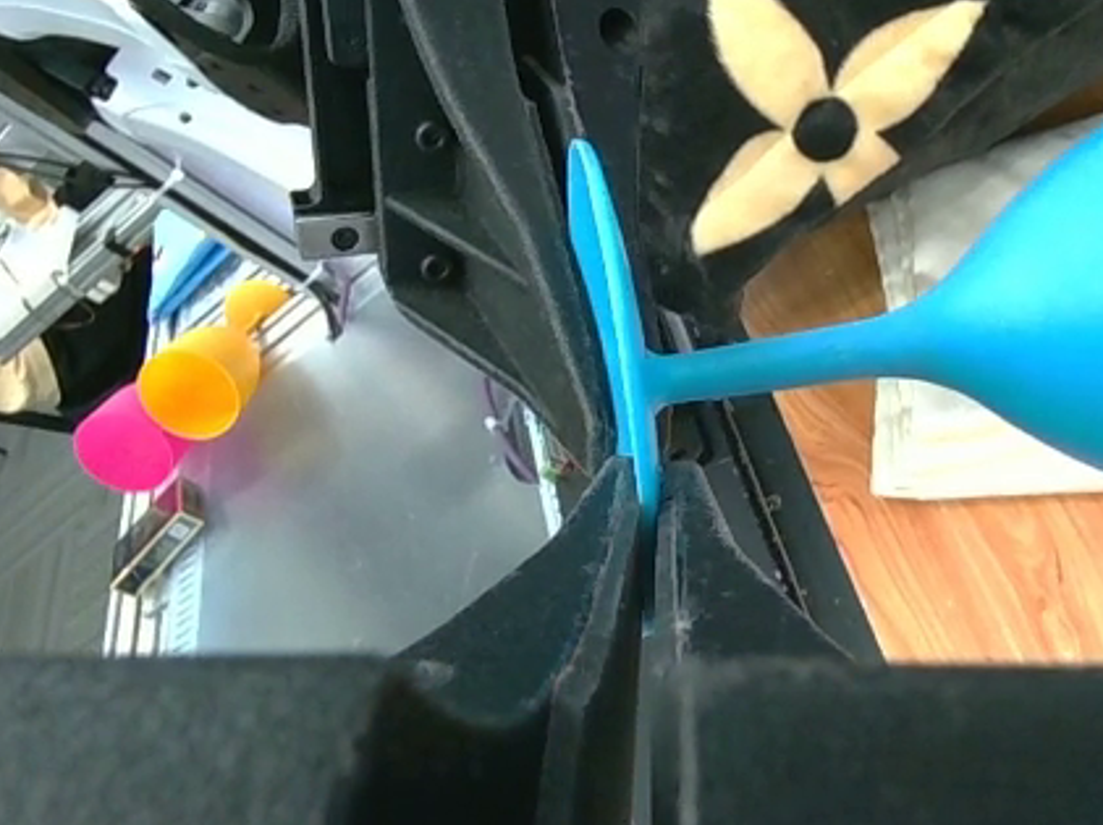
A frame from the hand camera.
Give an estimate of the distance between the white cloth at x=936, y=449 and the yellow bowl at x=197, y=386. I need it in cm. 65.1 centimetres
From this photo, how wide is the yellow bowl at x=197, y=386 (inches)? 4.1 inches
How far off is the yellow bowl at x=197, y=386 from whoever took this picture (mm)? 851 millimetres
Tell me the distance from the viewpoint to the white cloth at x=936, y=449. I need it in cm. 47.5 centimetres
